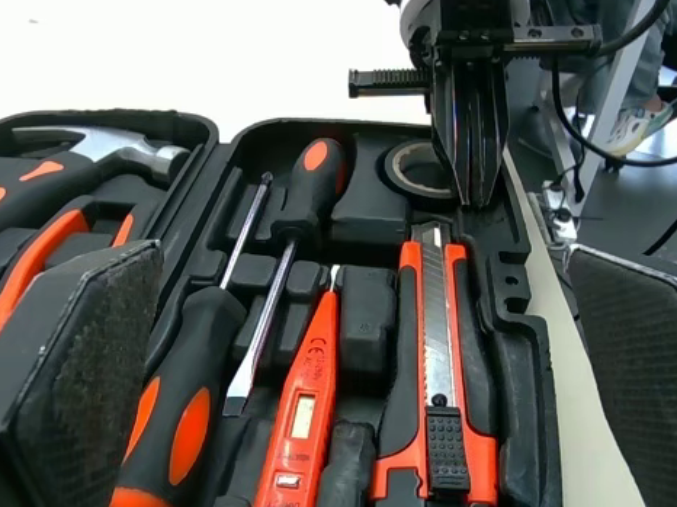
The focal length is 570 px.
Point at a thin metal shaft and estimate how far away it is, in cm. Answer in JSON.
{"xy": [253, 217], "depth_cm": 26.1}
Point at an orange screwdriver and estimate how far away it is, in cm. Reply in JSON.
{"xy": [285, 500], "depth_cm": 16.0}
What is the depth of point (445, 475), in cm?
16.1
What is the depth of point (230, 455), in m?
0.183
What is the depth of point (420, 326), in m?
0.208
